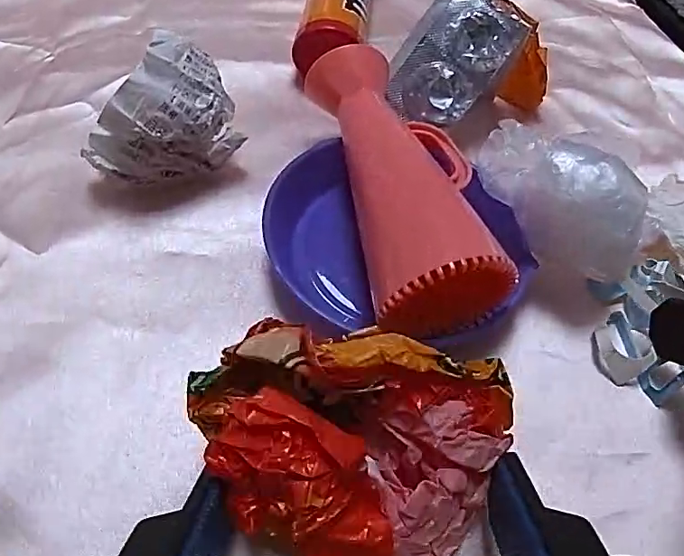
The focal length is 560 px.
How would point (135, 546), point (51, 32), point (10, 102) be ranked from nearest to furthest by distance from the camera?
1. point (135, 546)
2. point (10, 102)
3. point (51, 32)

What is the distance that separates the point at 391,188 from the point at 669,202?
0.339 feet

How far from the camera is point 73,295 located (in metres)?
0.147

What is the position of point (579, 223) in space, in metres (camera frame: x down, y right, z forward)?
(-0.016, 0.064, 0.142)

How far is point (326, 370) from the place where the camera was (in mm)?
99

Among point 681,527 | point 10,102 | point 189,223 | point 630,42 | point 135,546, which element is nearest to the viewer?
point 135,546

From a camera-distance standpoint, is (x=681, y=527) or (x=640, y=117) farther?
(x=640, y=117)

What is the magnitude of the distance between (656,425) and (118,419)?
152 millimetres

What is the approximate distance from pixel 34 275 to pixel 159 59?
73mm

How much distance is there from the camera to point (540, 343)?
0.512 feet

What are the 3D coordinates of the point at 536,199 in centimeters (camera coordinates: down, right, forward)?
(-2.3, 5.4, 14.8)

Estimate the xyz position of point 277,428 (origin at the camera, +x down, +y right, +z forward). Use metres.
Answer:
(0.027, -0.012, 0.097)

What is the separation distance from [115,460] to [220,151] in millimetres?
97

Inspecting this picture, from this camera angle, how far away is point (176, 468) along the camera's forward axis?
0.124 meters

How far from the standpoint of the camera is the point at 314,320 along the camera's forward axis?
151mm

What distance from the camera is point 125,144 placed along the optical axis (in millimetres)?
153

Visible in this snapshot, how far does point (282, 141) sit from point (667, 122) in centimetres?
19.3

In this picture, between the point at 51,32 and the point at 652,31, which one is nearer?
the point at 51,32

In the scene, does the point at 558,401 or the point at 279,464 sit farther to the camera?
the point at 558,401

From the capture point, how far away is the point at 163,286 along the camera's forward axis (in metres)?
0.152

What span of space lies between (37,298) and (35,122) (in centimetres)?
8.4

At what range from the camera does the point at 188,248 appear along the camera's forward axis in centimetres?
16.1

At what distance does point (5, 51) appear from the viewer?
0.705 feet
